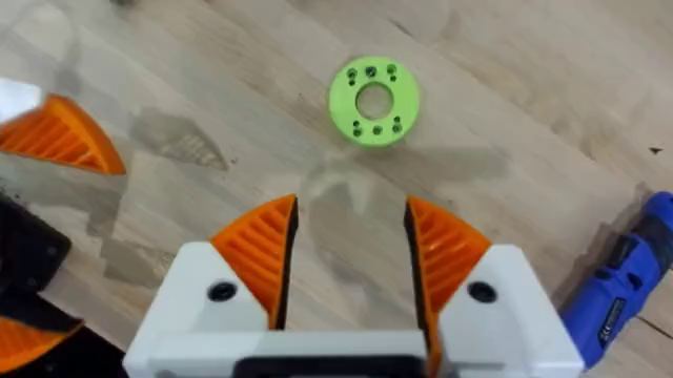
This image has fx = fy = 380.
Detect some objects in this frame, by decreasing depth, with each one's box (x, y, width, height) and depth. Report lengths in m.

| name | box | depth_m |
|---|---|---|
| green plastic ring | [329, 57, 91, 89] | 0.376 |
| blue power tool | [562, 192, 111, 177] | 0.370 |

